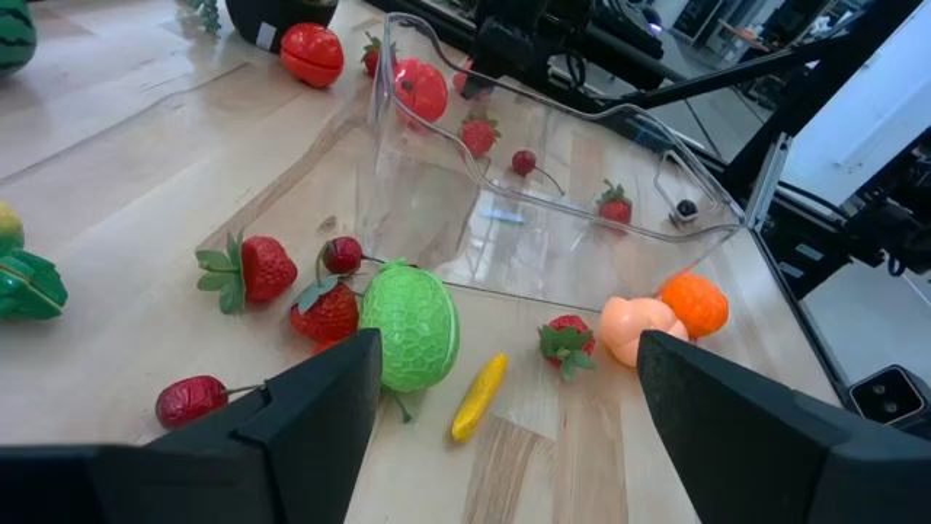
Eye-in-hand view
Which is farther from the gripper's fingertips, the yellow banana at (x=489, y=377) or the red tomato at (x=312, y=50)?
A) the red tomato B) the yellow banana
A) the red tomato
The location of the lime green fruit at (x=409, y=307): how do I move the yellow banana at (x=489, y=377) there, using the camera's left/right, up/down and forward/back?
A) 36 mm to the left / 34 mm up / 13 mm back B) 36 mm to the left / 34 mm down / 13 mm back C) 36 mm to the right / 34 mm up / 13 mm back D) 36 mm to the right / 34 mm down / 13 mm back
A) 36 mm to the left / 34 mm up / 13 mm back
